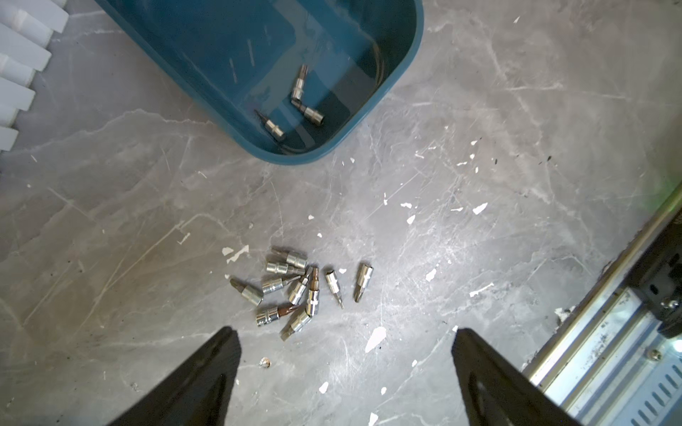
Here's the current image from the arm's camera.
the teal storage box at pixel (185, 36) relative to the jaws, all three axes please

left: 5.7 inches, up: 4.7 inches, forward: 7.7 inches

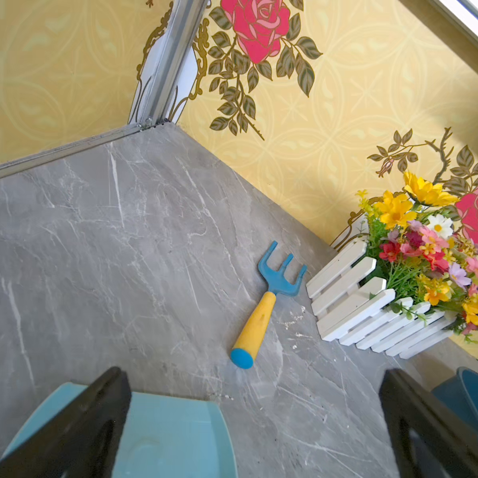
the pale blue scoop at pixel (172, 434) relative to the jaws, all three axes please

left: 2.4 inches, down: 5.3 inches, forward: 2.2 inches

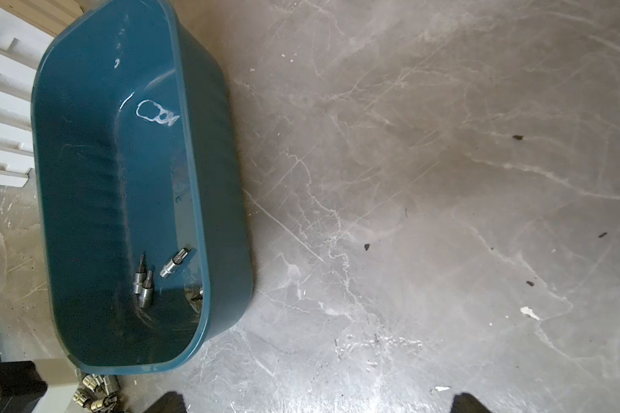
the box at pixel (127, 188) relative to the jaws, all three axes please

left: 7.3 inches, up: 0.3 inches, forward: 8.5 inches

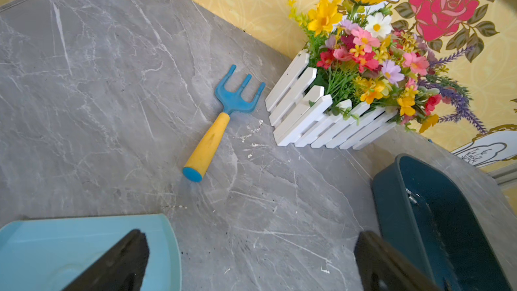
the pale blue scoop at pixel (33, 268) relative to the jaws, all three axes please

left: 6.5 inches, down: 3.4 inches, forward: 1.6 inches

